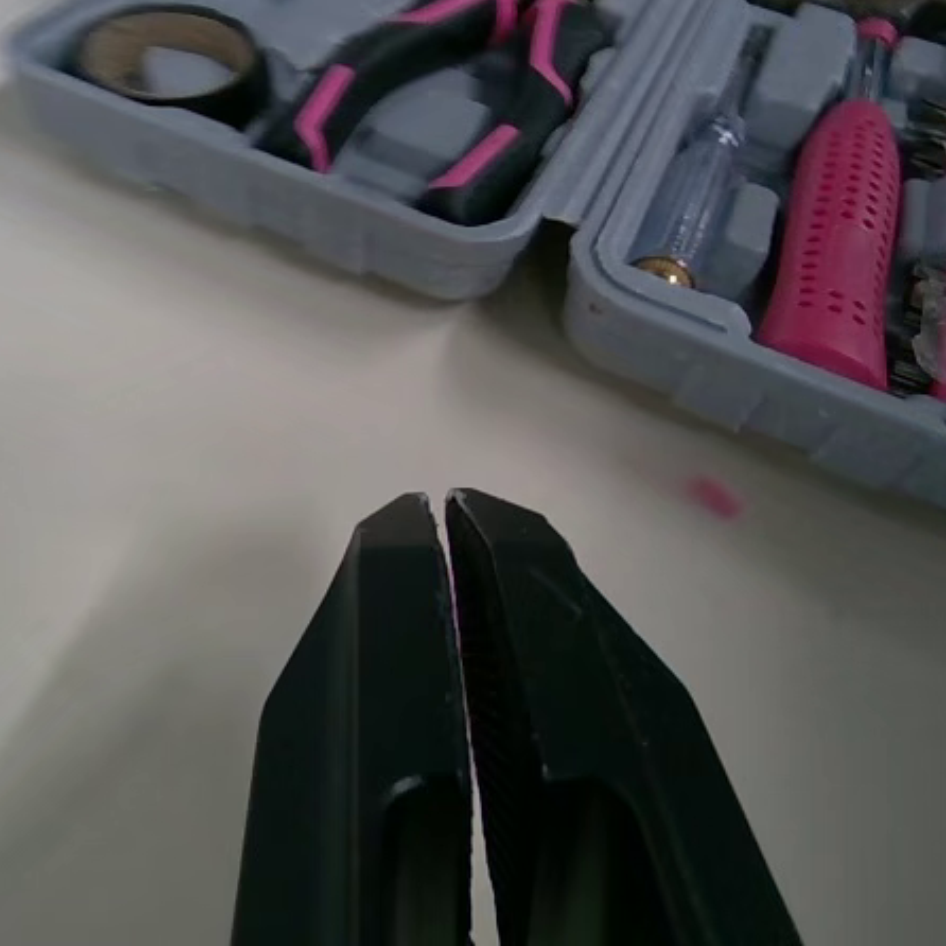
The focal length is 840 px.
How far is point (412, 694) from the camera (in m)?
0.06
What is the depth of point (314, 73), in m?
0.18
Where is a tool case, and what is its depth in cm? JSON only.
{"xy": [679, 7], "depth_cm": 21.3}
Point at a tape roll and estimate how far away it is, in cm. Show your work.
Pixel: (113, 54)
Edge pixels: (87, 32), (267, 79)
Size in the image = sqrt((267 - 87)**2 + (79 - 32)**2) = 186 px
Real size ~ 3.9 cm
Depth = focal length * real size / size in the image = 840 * 3.9 / 186 = 17.6 cm
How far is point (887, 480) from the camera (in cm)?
13.8
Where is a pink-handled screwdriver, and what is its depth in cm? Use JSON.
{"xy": [824, 314], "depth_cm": 14.6}
